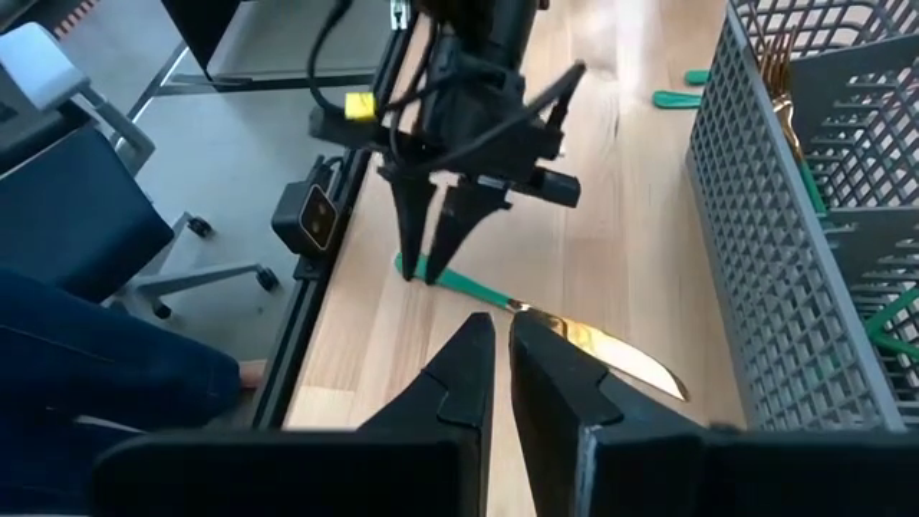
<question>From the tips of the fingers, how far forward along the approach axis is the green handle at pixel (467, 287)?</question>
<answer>approximately 0.235 meters</answer>
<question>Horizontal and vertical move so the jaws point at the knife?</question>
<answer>0.100 meters right; 0.117 meters down</answer>
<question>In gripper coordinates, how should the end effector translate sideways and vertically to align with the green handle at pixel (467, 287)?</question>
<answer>0.002 meters left; 0.093 meters down</answer>
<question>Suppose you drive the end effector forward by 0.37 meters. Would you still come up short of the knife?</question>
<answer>nope</answer>
